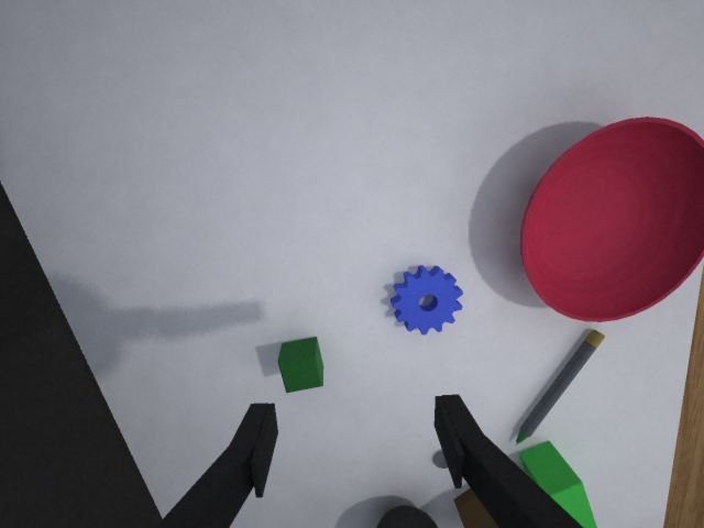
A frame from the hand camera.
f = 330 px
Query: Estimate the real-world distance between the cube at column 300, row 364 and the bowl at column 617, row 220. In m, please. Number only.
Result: 0.266
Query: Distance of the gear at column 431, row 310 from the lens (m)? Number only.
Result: 0.260
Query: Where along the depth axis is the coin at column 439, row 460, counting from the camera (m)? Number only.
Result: 0.317
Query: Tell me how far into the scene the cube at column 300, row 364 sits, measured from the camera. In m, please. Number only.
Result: 0.246
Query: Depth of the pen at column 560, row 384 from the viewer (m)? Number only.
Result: 0.293
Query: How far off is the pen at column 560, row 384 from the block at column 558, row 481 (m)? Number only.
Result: 0.082
